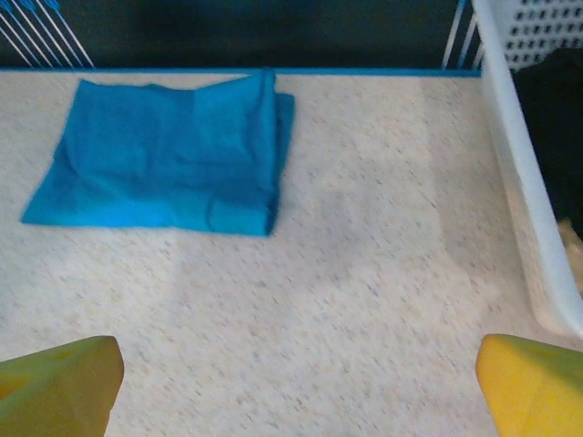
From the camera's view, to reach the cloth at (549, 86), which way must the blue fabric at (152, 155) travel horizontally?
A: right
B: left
A: right
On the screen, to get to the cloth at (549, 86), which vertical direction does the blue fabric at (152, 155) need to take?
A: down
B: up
B: up
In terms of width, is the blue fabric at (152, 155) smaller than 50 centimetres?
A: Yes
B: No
A: Yes
